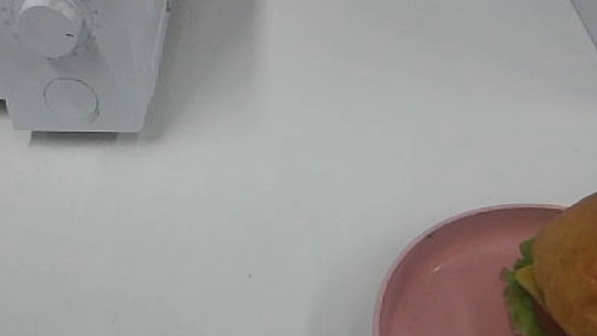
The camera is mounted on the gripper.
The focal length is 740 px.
If the robot turns its camera a little to the right, does the round button seen at (68,98) move toward the middle of the view?
No
If an object at the centre and the round button seen at (68,98) were listed from left to right, would the round button seen at (68,98) be listed before or after the centre object?
Before
